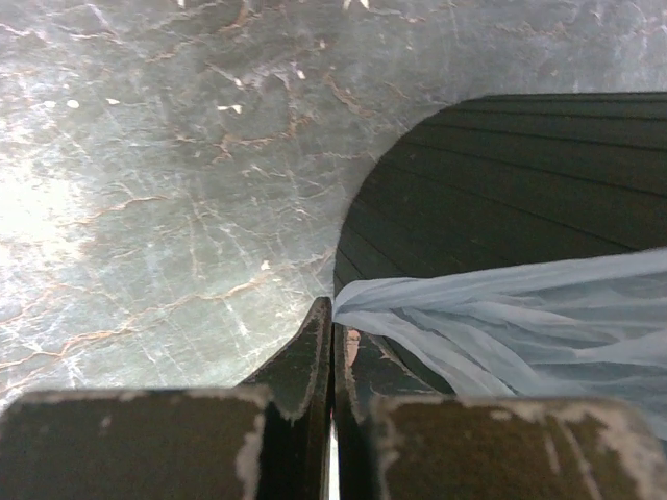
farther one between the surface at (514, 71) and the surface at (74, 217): the surface at (514, 71)
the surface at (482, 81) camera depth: 23.0 centimeters
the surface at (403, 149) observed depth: 21.6 centimeters
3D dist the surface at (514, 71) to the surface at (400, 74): 6.9 centimeters
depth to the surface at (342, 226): 22.9 centimeters
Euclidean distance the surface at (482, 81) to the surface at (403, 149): 5.9 centimeters
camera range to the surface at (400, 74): 21.2 centimeters
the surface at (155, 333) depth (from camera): 21.2 centimeters
